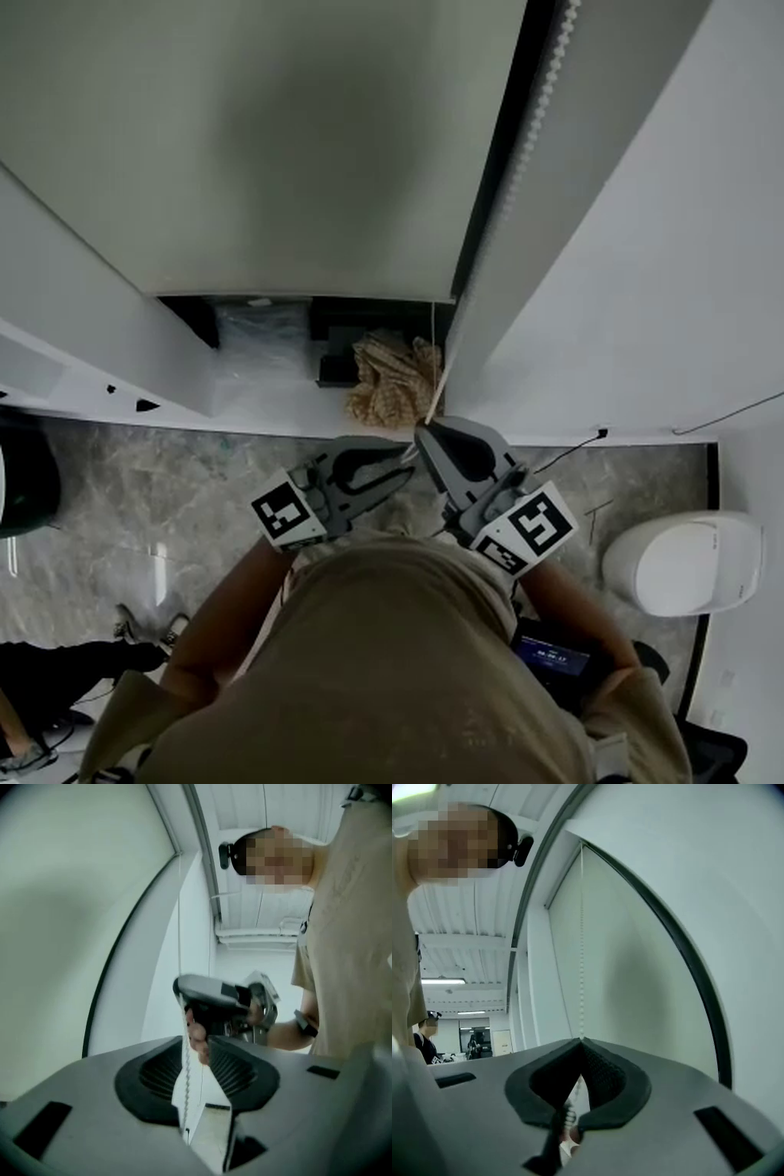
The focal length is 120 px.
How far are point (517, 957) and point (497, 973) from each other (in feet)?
4.407

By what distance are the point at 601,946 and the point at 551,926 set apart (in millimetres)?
773

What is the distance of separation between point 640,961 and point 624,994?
14.8cm

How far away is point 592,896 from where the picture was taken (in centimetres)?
63.9

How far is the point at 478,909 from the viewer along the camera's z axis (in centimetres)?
111.1

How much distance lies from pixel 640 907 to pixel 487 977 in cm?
357.2

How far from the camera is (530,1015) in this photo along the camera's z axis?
1441mm

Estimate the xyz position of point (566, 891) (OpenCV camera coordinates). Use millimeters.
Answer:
(-179, -777, 892)

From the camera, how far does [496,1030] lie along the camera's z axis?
4.661m

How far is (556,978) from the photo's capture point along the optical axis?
2.895 feet

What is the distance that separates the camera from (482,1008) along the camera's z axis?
13.166 ft

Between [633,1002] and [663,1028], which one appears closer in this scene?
[663,1028]

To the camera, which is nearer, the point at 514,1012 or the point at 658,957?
the point at 658,957

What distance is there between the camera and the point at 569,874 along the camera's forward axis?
34.01 inches

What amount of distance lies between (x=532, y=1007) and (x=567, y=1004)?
0.768 feet

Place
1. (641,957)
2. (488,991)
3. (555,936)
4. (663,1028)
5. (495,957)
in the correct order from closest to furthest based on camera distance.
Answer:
(663,1028), (641,957), (555,936), (495,957), (488,991)

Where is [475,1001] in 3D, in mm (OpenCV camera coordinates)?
(-4375, 844, 3526)

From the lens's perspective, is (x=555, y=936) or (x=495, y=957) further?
(x=495, y=957)

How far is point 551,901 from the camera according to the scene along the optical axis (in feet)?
3.665

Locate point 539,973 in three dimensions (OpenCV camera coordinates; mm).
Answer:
(-348, -46, 820)

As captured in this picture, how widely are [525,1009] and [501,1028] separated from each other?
203.31 inches

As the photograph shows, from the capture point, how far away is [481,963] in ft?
6.681

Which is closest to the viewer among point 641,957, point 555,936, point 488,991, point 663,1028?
point 663,1028
